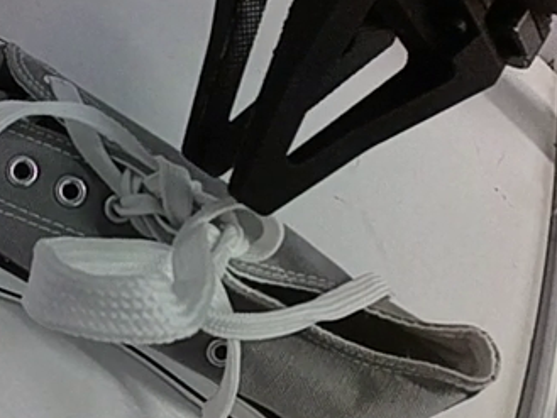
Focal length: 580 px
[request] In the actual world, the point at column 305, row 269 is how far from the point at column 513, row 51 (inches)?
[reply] 3.5
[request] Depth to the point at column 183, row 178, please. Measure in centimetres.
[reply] 15.7
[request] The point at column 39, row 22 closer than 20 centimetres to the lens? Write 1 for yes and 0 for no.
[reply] 0
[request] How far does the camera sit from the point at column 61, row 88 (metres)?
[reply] 0.175
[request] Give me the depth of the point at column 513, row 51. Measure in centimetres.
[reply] 14.2
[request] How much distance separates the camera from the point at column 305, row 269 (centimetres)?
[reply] 17.6
